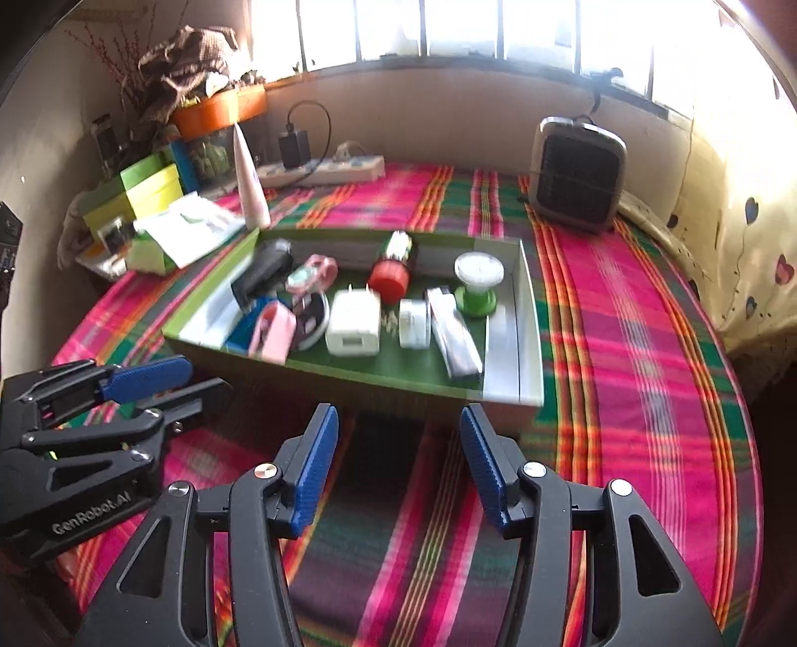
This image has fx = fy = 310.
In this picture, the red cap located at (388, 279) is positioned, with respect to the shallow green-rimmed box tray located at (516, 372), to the left.
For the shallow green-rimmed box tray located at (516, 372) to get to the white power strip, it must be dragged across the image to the left.
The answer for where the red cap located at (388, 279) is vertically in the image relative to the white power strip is down.
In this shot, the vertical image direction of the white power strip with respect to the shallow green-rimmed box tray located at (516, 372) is up.
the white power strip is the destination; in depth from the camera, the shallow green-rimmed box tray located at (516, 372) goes farther
